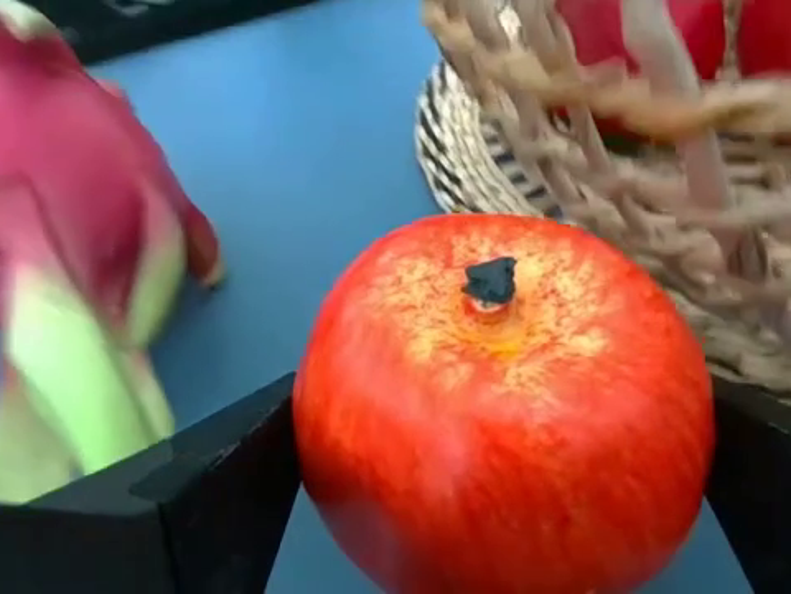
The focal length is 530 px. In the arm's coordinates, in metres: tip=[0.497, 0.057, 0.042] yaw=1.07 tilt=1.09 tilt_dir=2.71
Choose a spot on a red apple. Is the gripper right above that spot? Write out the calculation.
Red apple: at (506, 396)
Where the gripper would land: (492, 389)
Error right in the image ≈ 0.003 m
Error up in the image ≈ -0.019 m
Image right, in the arm's axes = (cos(yaw), sin(yaw)) = (cos(1.07), sin(1.07)) = (0.480, 0.877)
Image up, in the arm's axes = (-sin(yaw), cos(yaw)) = (-0.877, 0.480)
Move = error right * image right + error up * image up = 0.003 * (0.480, 0.877) + (-0.019) * (-0.877, 0.480) = (0.018, -0.006) m
Target = tip + move = (0.497, 0.057) + (0.018, -0.006) = (0.515, 0.051) m
Length of the move = sqrt(0.018^2 + (-0.006)^2) = 0.019 m
Lined up (within 0.02 m)? 0.019 < 0.02, so yes
